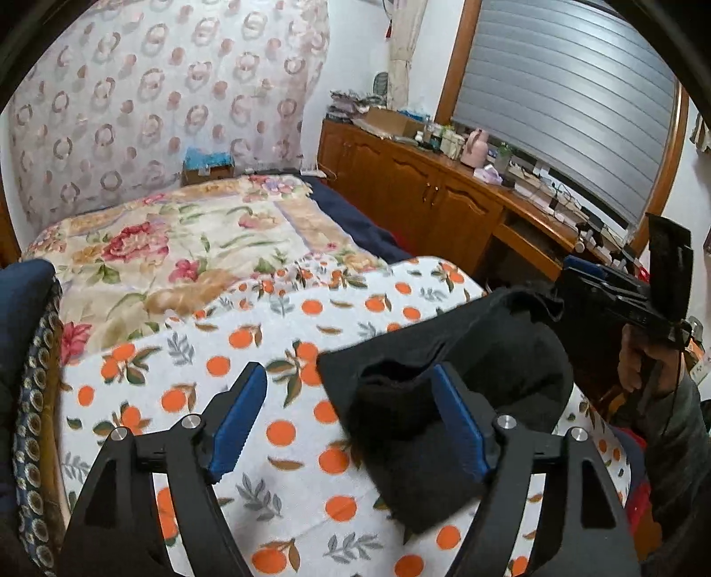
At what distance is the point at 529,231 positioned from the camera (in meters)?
0.97

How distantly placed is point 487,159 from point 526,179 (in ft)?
0.78

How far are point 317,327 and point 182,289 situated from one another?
0.48 metres

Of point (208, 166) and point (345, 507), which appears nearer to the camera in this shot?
point (345, 507)

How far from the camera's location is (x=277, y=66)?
119.5cm

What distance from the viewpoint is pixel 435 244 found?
1.33m

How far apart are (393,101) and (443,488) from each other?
195.4 centimetres

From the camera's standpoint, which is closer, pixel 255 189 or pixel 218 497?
pixel 218 497

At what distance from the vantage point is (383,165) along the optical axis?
1419 mm

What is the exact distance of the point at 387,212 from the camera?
1525 mm

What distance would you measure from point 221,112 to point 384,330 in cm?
172.1

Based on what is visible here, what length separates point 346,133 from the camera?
1546 millimetres

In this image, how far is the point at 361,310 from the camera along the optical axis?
26.4 cm

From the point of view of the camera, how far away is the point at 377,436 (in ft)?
0.55

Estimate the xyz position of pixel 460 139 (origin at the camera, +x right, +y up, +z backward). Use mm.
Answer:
(606, 870, -1230)

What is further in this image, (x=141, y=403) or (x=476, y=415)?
(x=141, y=403)

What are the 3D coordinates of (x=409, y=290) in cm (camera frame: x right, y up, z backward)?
(6.8, 0.9, -30.2)
